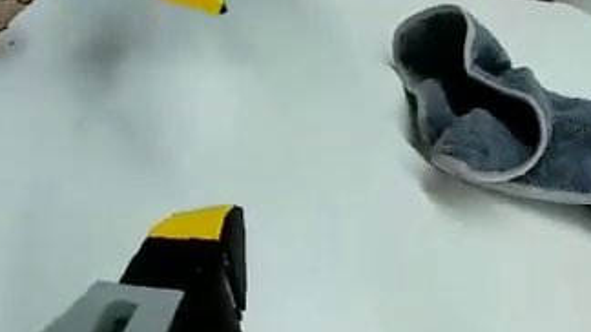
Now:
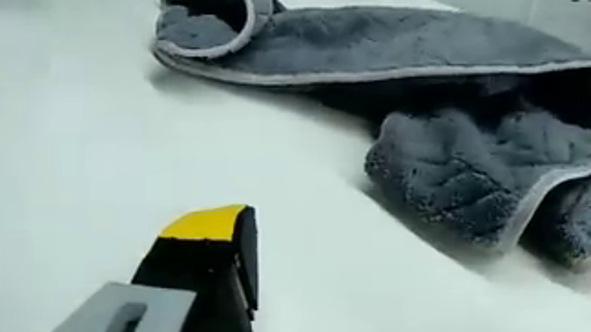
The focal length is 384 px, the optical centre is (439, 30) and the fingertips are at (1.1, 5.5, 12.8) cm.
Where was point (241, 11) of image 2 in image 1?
[531, 121]
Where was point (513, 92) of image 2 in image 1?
out of view
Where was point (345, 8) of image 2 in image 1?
out of view
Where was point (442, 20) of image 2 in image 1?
out of view
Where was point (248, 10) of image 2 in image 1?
[541, 121]
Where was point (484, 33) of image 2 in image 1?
out of view
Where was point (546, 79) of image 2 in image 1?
out of view
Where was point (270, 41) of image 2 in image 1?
[553, 148]
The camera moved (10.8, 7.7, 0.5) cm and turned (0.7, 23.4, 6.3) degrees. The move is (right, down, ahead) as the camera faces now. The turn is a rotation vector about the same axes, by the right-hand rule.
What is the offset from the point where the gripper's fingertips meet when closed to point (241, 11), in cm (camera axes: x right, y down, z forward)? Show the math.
Same point in image 1: (531, 121)
Lens distortion: too large to triangulate
Estimated depth ~ 26.3 cm
Right of the camera ~ -14.9 cm
Down from the camera ~ -1.4 cm
From the fingertips = (right, down, depth) - fingertips = (-14.9, -1.4, 26.3) - (1.1, 5.5, 12.8) = (-16.0, -6.9, 13.5) cm
Would the fingertips close on that exact spot? no
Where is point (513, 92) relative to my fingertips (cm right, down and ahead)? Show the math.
Same point in image 1: out of view, so can't triangulate
Estimated depth ~ 24.8 cm
Right of the camera ~ 4.9 cm
Down from the camera ~ 4.1 cm
From the fingertips = (right, down, depth) - fingertips = (4.9, 4.1, 24.8) - (1.1, 5.5, 12.8) = (3.8, -1.4, 12.0) cm
Would the fingertips close on that exact spot? no
